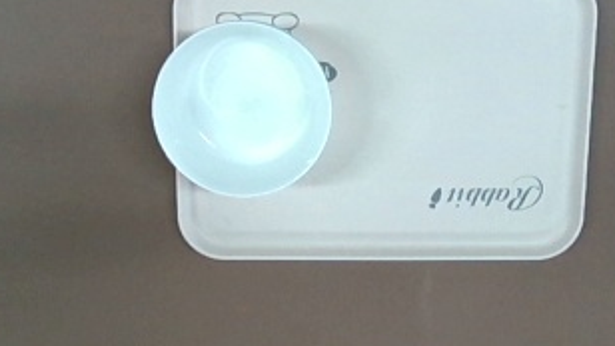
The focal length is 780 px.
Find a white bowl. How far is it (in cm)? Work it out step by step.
Pixel: (244, 107)
Endpoints: (152, 109), (332, 109)
Apparent size = 332 - 152 = 180 px
Physical size ≈ 12.1 cm
Depth = focal length · physical size / apparent size = 780 · 12.1 / 180 = 52.4 cm
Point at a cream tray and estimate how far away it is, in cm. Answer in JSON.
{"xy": [464, 99], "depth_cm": 57.4}
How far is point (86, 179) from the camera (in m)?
0.58
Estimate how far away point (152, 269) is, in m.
0.59
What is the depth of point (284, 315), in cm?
59.8
